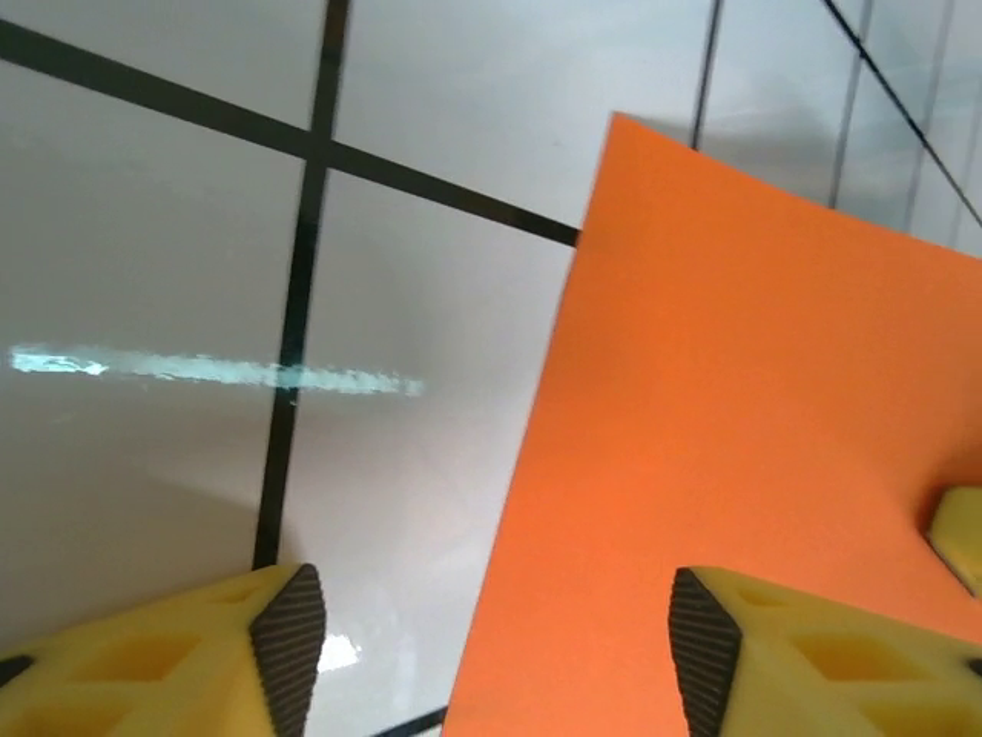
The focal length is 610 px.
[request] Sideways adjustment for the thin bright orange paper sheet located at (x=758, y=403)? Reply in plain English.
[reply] With respect to the gripper tips, the lateral displacement of the thin bright orange paper sheet is 6.8cm right.
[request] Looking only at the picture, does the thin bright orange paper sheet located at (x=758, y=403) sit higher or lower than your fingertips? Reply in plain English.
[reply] The thin bright orange paper sheet located at (x=758, y=403) is higher in the picture.
